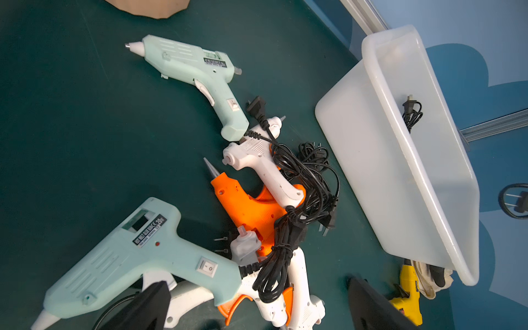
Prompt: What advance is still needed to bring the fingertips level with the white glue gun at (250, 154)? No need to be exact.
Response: approx. 14 cm

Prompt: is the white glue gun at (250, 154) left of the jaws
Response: yes

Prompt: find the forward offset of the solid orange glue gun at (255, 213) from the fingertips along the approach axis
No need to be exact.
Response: approx. 11 cm

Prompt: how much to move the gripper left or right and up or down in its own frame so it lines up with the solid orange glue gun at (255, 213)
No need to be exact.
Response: left by 1 cm, down by 4 cm

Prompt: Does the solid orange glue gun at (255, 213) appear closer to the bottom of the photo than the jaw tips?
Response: no

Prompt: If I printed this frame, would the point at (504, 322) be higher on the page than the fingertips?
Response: no

